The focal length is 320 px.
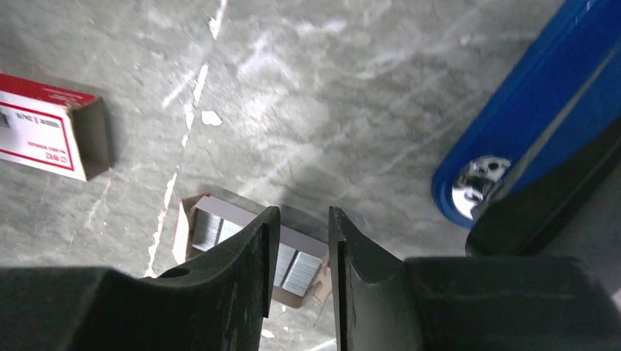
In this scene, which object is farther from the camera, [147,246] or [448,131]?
[147,246]

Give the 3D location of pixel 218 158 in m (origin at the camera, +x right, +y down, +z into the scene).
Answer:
(-0.046, -0.007, 0.150)

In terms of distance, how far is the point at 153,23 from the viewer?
0.126 meters

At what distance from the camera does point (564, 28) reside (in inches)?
3.93

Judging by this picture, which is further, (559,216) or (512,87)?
(512,87)

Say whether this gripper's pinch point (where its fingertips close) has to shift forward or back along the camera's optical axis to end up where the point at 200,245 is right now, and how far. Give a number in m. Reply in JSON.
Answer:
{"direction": "forward", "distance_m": 0.028}

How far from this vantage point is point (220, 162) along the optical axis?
0.151 metres

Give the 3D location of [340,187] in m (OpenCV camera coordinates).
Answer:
(0.011, 0.006, 0.145)

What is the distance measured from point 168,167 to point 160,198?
0.021 metres

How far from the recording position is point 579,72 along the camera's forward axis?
103mm

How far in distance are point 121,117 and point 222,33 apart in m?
0.067

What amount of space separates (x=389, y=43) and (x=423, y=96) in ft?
0.078

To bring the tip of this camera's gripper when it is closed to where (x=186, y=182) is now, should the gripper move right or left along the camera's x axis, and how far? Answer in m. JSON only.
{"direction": "left", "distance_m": 0.060}

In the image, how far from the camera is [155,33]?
0.128m

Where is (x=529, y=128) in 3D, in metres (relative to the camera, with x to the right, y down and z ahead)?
(0.077, -0.016, 0.113)

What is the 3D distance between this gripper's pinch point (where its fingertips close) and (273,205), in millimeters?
17

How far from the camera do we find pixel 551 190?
7.6 centimetres

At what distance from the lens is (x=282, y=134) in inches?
5.44

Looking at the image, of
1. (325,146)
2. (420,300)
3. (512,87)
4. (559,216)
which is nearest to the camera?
(420,300)

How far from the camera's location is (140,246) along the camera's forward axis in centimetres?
18.7

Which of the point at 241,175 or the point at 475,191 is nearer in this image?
the point at 475,191

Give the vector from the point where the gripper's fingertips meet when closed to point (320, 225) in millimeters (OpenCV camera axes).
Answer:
(8, 7, 8)

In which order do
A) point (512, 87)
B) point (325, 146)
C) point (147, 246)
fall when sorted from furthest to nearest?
point (147, 246), point (325, 146), point (512, 87)

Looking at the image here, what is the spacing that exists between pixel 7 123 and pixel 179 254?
99 mm

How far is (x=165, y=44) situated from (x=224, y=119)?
0.037 metres

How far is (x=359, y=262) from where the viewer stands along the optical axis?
79 mm

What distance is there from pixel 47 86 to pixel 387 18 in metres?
0.153
